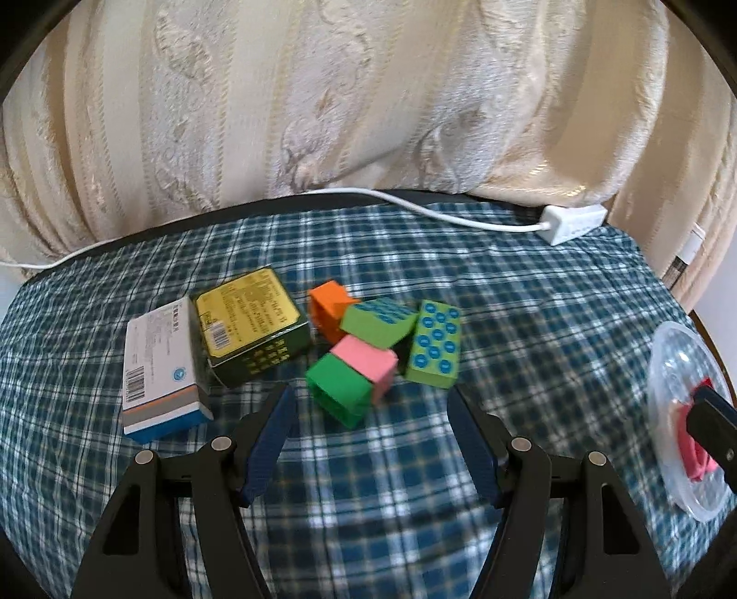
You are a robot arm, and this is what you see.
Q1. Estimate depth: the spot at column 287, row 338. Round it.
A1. 17 centimetres

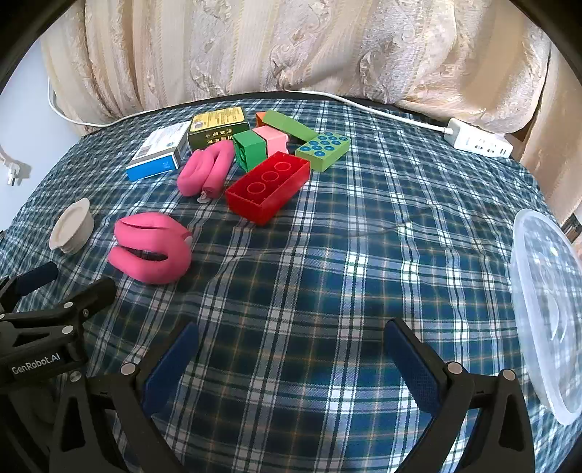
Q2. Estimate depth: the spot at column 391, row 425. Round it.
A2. 8 centimetres

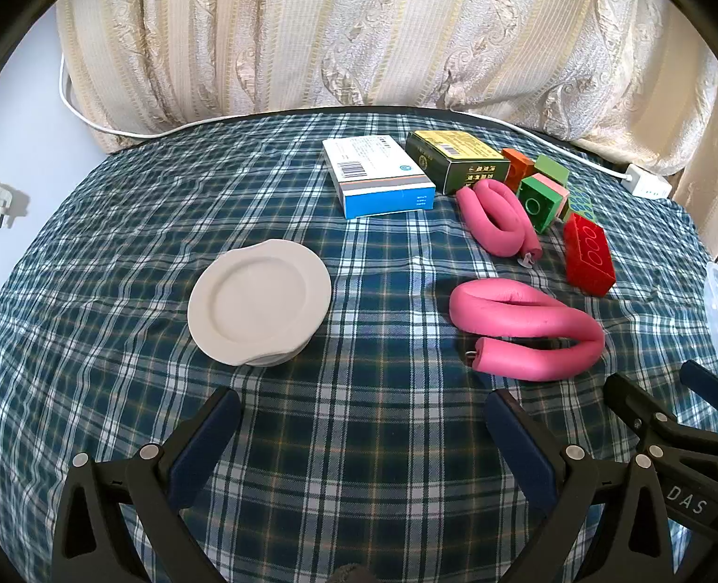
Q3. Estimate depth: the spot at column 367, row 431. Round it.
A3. 10 centimetres

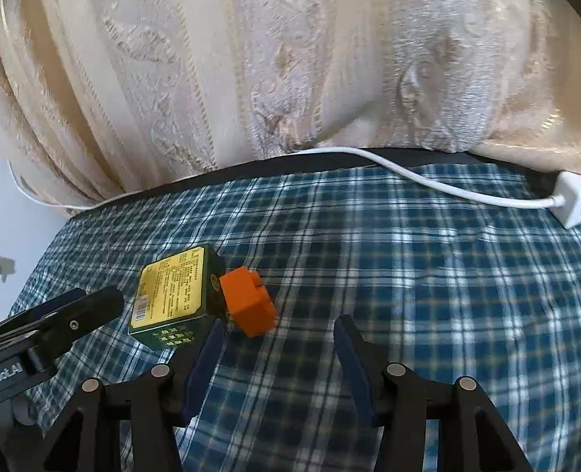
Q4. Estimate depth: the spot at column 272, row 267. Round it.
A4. 19 centimetres

